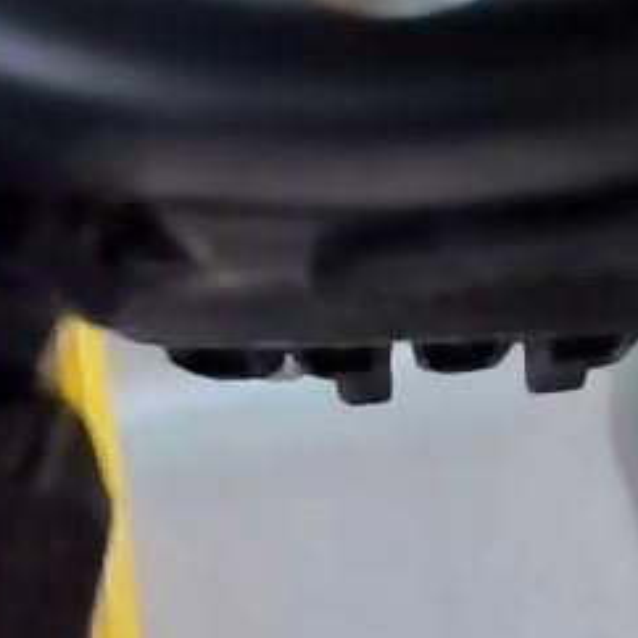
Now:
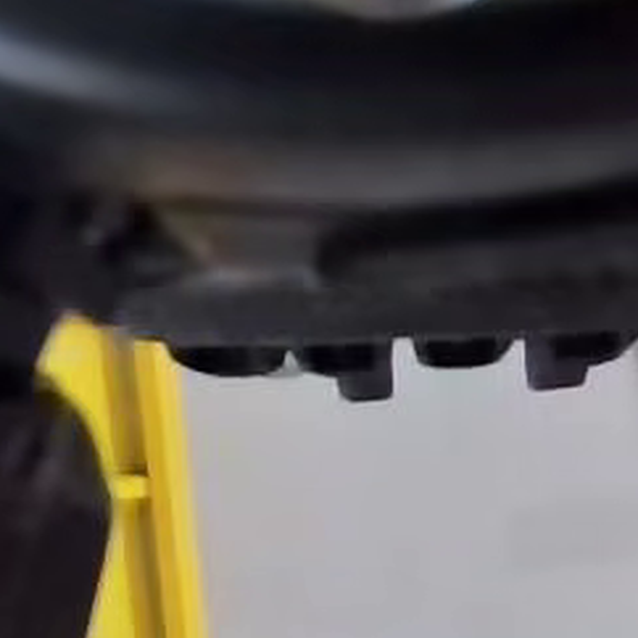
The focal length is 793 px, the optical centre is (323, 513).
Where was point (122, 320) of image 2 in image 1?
on the gripper
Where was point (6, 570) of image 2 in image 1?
on the gripper
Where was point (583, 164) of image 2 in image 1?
on the gripper
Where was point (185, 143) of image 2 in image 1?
on the gripper
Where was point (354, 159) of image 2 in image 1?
on the gripper
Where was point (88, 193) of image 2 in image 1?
on the gripper
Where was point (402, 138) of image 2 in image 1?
on the gripper
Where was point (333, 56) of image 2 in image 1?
on the gripper
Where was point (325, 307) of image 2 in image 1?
on the gripper
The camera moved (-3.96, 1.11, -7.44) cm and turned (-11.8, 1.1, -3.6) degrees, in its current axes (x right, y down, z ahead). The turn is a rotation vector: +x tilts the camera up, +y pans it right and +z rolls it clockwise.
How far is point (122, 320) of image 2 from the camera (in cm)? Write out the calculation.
In image 1: it moves with the camera, so can't triangulate
Depth ≈ 6.8 cm
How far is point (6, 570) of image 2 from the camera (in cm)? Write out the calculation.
In image 1: it moves with the camera, so can't triangulate
Depth ≈ 4.7 cm
